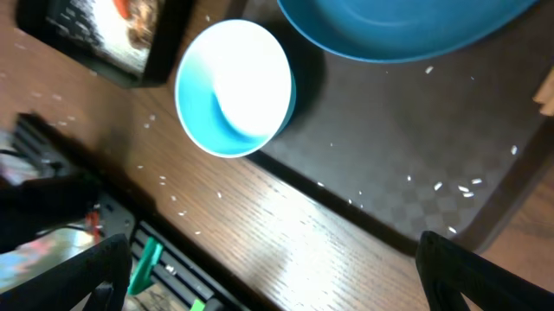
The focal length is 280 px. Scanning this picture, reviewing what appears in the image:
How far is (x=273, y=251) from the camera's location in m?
0.288

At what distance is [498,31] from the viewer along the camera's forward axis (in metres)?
0.207

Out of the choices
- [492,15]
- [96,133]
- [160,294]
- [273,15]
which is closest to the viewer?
[492,15]

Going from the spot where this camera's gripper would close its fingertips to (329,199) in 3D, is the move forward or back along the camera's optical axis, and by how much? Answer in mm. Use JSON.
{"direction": "forward", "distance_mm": 168}

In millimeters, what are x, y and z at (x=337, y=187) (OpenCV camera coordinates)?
(58, 30, 259)

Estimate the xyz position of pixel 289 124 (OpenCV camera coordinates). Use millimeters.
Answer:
(15, -29, 274)

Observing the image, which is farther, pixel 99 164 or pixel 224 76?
pixel 99 164

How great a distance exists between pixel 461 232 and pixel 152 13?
1.212ft

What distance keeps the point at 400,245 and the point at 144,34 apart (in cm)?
34.3

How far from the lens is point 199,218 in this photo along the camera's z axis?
0.324 m

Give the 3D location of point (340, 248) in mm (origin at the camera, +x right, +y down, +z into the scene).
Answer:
(62, 88, 261)

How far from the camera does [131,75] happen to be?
0.348 meters

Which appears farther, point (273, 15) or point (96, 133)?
point (96, 133)

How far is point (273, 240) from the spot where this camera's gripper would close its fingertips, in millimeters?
200

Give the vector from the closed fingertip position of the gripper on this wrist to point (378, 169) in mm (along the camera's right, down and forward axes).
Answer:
(91, -21, 149)

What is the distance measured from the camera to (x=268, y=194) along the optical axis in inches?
11.30

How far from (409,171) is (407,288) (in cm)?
10.2

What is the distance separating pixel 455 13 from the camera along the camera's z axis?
212 millimetres

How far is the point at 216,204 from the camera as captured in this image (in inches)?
12.34

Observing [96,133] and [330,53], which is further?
[96,133]

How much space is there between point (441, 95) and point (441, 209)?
9.2cm

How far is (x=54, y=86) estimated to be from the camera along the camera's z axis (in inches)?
16.60

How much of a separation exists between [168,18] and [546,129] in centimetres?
34.5

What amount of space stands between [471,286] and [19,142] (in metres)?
0.583

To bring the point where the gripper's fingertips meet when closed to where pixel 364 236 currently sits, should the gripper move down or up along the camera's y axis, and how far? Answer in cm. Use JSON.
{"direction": "down", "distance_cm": 3.9}

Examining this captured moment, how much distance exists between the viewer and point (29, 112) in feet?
1.475

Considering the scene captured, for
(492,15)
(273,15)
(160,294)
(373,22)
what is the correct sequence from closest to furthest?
(492,15)
(373,22)
(273,15)
(160,294)
